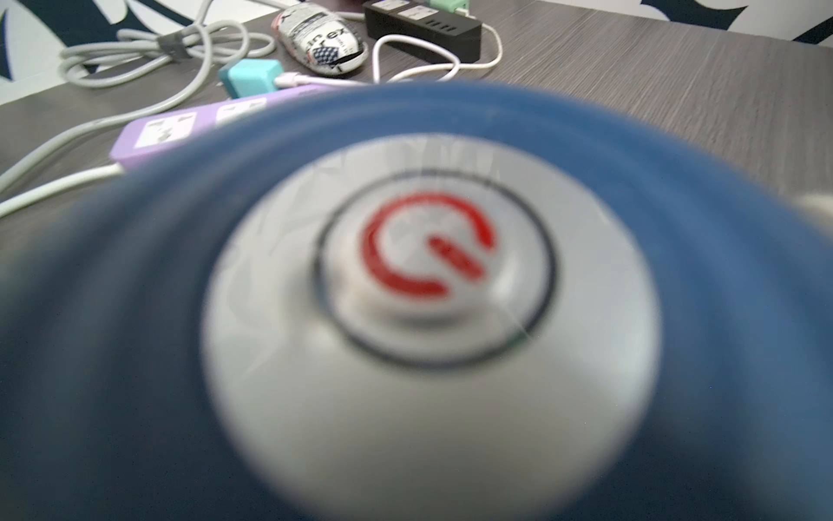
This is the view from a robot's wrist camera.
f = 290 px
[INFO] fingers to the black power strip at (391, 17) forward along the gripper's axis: 0.339 metres
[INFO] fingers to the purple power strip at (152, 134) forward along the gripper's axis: 0.144 metres
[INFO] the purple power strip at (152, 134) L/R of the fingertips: left
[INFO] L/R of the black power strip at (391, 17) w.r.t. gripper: left
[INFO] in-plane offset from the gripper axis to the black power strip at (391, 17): left: 0.036 metres / up: 0.159 metres
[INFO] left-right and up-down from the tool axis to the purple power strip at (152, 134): left: 0.182 metres / up: 0.065 metres
